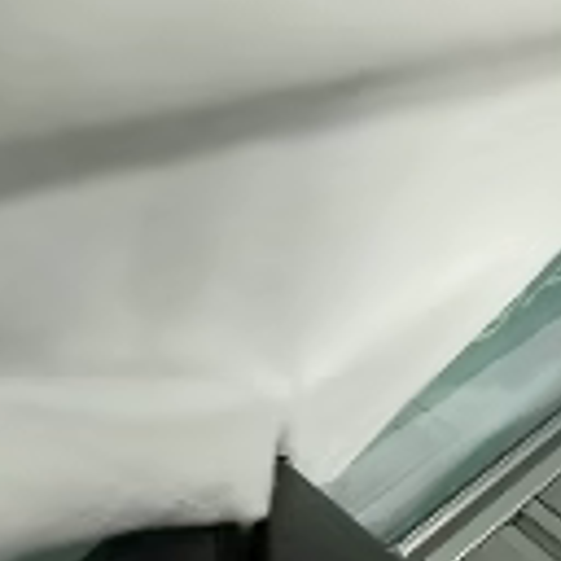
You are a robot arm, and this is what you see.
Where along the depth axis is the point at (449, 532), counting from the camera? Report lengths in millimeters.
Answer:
roughly 277mm
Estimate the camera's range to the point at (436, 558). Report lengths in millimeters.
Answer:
roughly 271mm
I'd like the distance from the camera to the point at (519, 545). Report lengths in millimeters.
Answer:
roughly 280mm
